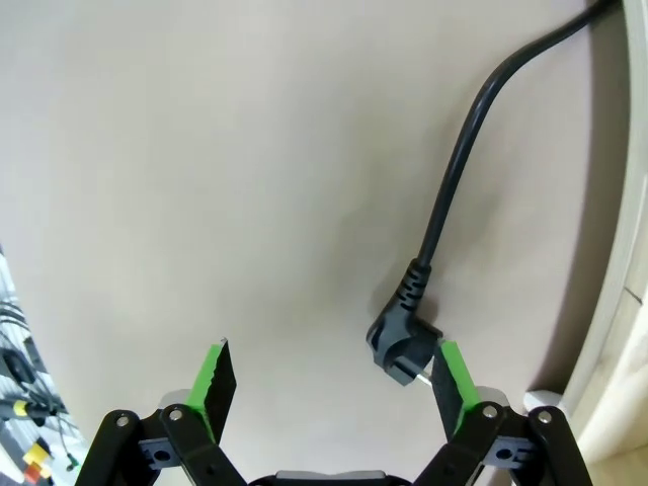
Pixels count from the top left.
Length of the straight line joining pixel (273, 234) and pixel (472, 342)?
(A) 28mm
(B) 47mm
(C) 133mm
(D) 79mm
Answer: C
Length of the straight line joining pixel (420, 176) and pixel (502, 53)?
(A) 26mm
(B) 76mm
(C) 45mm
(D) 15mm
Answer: B
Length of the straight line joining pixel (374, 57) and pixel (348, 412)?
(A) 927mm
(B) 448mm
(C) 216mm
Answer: C
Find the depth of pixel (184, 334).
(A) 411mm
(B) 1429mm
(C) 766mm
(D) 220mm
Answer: D
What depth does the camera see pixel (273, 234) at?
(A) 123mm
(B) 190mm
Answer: B
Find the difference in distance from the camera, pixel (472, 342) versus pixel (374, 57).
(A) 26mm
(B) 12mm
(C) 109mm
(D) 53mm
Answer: D
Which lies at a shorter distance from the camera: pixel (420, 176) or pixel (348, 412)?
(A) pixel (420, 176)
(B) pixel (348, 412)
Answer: A
